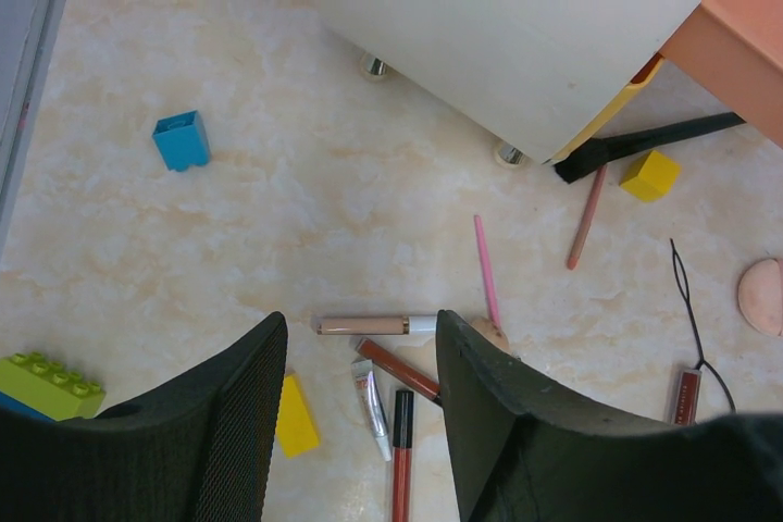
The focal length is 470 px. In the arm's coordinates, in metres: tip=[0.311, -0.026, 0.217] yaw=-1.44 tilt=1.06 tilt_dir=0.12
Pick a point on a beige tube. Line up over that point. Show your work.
Beige tube: pixel (372, 324)
Where the gripper would land: (355, 339)
Error right in the image ≈ 0.011 m
Error up in the image ≈ 0.010 m
Image right, in the arm's axes = (cos(yaw), sin(yaw)) = (cos(-1.44), sin(-1.44)) = (0.130, -0.991)
Image up, in the arm's axes = (-sin(yaw), cos(yaw)) = (0.991, 0.130)
Move = error right × image right + error up × image up = 0.011 × (0.130, -0.991) + 0.010 × (0.991, 0.130) = (0.011, -0.010) m
New position = tip + move = (0.311, -0.026) + (0.011, -0.010) = (0.322, -0.036) m
Length of the move = √(0.011² + (-0.010)²) = 0.015 m
Lined up to begin with (within 0.02 m)? 0.015 < 0.02, so yes
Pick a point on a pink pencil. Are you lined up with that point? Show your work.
Pink pencil: pixel (485, 266)
Where the gripper would land: (355, 339)
Error right in the image ≈ 0.097 m
Error up in the image ≈ 0.054 m
Image right, in the arm's axes = (cos(yaw), sin(yaw)) = (cos(-1.44), sin(-1.44)) = (0.130, -0.991)
Image up, in the arm's axes = (-sin(yaw), cos(yaw)) = (0.991, 0.130)
Move = error right × image right + error up × image up = 0.097 × (0.130, -0.991) + 0.054 × (0.991, 0.130) = (0.066, -0.089) m
New position = tip + move = (0.311, -0.026) + (0.066, -0.089) = (0.377, -0.115) m
Length of the move = √(0.066² + (-0.089)²) = 0.111 m
Lined up (within 0.02 m)? 0.111 ≥ 0.02, so no
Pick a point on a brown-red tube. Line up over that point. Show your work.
Brown-red tube: pixel (398, 371)
Where the gripper would land: (355, 339)
Error right in the image ≈ 0.030 m
Error up in the image ≈ -0.023 m
Image right, in the arm's axes = (cos(yaw), sin(yaw)) = (cos(-1.44), sin(-1.44)) = (0.130, -0.991)
Image up, in the arm's axes = (-sin(yaw), cos(yaw)) = (0.991, 0.130)
Move = error right × image right + error up × image up = 0.030 × (0.130, -0.991) + (-0.023) × (0.991, 0.130) = (-0.019, -0.033) m
New position = tip + move = (0.311, -0.026) + (-0.019, -0.033) = (0.292, -0.059) m
Length of the move = √((-0.019)² + (-0.033)²) = 0.038 m
Lined up to begin with (within 0.02 m)? 0.038 ≥ 0.02, so no
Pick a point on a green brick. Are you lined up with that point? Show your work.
Green brick: pixel (39, 383)
Where the gripper would land: (355, 339)
Error right in the image ≈ -0.209 m
Error up in the image ≈ -0.032 m
Image right, in the arm's axes = (cos(yaw), sin(yaw)) = (cos(-1.44), sin(-1.44)) = (0.130, -0.991)
Image up, in the arm's axes = (-sin(yaw), cos(yaw)) = (0.991, 0.130)
Move = error right × image right + error up × image up = -0.209 × (0.130, -0.991) + (-0.032) × (0.991, 0.130) = (-0.059, 0.203) m
New position = tip + move = (0.311, -0.026) + (-0.059, 0.203) = (0.252, 0.177) m
Length of the move = √((-0.059)² + 0.203²) = 0.211 m
Lined up (within 0.02 m)? 0.211 ≥ 0.02, so no
